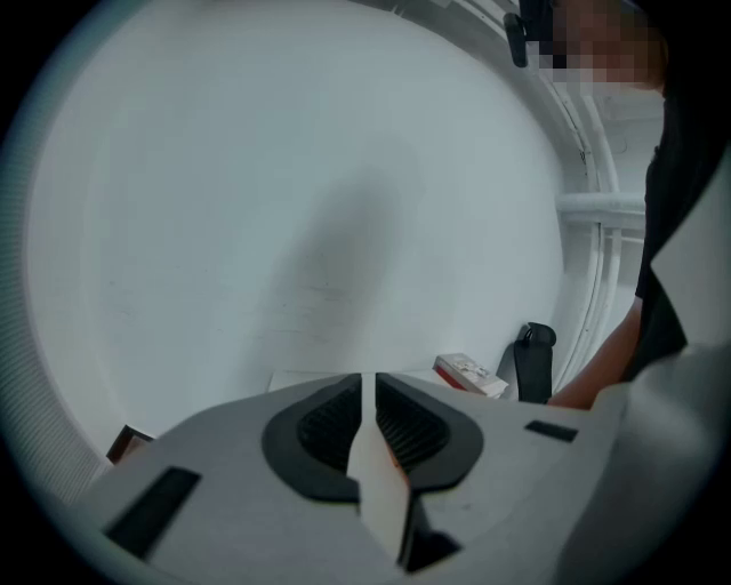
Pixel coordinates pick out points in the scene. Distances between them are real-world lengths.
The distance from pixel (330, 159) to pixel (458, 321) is 77 centimetres.
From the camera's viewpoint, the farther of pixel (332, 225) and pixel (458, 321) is pixel (458, 321).
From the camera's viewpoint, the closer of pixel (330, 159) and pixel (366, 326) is pixel (330, 159).
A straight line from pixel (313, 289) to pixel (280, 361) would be 27 centimetres long.
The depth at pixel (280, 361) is 51 centimetres.
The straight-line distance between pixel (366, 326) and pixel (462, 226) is 52 centimetres.
